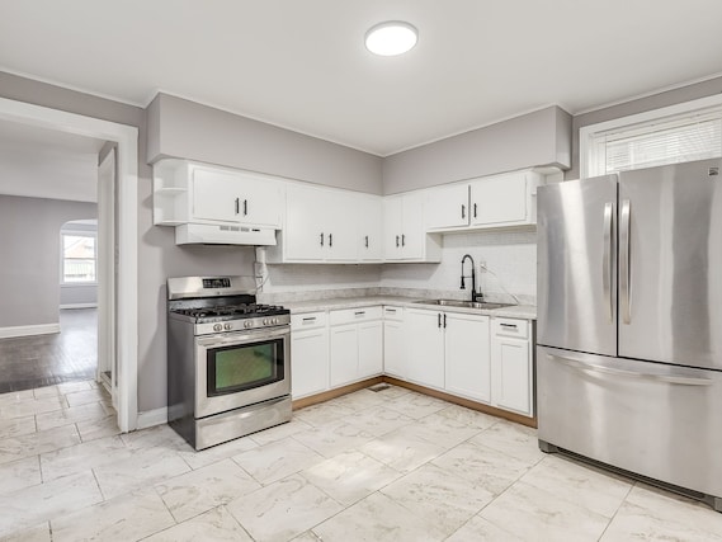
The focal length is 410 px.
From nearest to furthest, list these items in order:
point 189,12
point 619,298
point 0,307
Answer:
point 189,12 → point 619,298 → point 0,307

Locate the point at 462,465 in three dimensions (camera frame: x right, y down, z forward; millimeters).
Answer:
(670, 1288, 2730)

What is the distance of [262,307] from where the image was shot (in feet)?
11.8

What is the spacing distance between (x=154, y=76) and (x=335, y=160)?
6.43 ft

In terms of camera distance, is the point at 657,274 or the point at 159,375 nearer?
the point at 657,274

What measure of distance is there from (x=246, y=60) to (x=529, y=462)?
326cm

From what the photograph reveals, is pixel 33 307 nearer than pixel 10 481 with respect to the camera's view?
No

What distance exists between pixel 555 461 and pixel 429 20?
2868 mm

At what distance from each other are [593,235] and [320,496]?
91.5 inches

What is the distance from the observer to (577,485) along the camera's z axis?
251cm

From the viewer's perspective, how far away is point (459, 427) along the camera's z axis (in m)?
3.37

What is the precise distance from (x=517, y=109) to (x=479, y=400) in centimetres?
253

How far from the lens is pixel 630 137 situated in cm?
337

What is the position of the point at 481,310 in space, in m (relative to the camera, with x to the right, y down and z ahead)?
(1.05, 0.34, 3.59)

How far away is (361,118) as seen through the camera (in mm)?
3723

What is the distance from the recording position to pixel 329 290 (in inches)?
185

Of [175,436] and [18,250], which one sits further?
[18,250]

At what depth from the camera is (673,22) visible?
2319 mm

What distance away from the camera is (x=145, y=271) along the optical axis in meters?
3.27

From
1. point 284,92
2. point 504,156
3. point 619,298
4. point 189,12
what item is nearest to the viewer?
point 189,12

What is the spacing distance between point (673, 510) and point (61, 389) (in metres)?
5.32

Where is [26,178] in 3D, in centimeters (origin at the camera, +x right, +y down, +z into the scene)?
(-503, -139, 591)

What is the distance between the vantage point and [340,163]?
442cm
